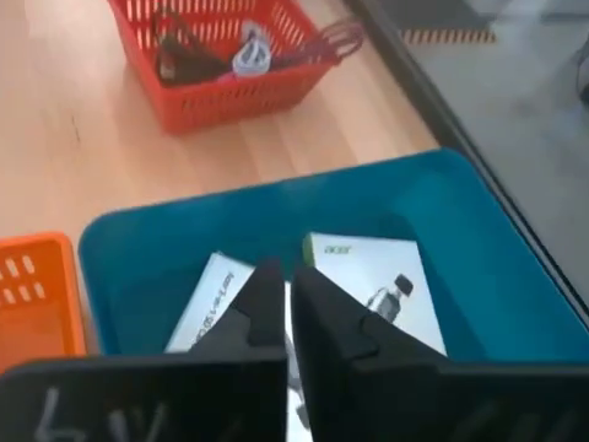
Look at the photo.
**Question:** Looking at this photo, what's the depth of point (473, 307)?
**Answer:** Roughly 296 millimeters

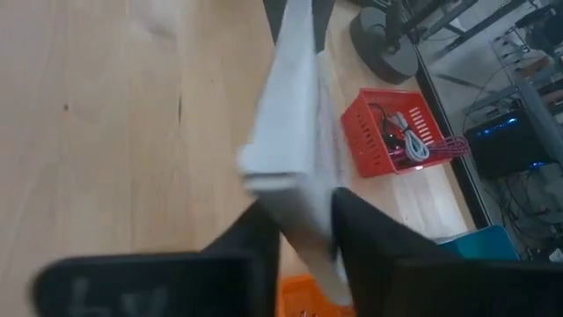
**Question:** Looking at this photo, what's the depth of point (108, 56)?
**Answer:** Roughly 261 millimeters

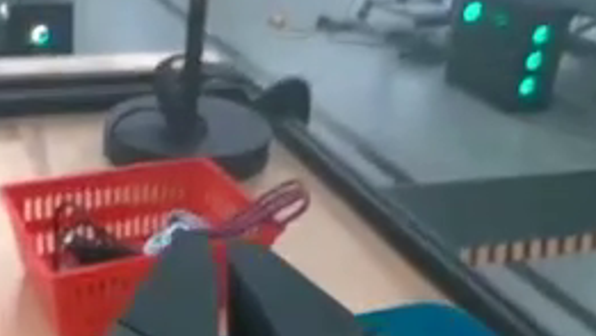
**Question:** Looking at this photo, what's the depth of point (355, 289)?
**Answer:** Roughly 507 millimeters

